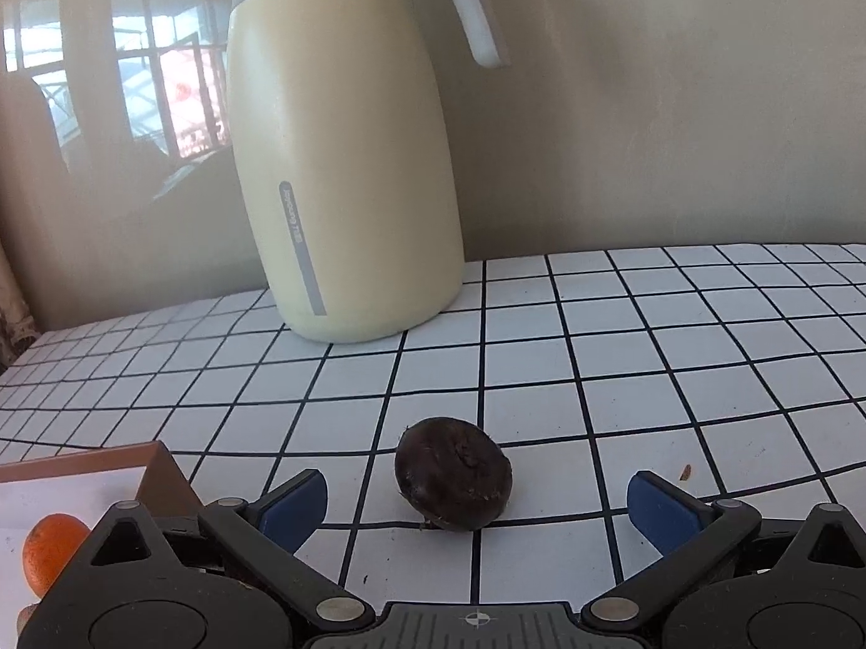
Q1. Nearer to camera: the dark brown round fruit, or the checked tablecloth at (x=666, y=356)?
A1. the dark brown round fruit

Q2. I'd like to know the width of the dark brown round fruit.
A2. 4.4 cm

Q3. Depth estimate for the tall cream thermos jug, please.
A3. 21.7 cm

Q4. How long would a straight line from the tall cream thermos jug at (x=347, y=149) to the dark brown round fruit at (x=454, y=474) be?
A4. 17.1 cm

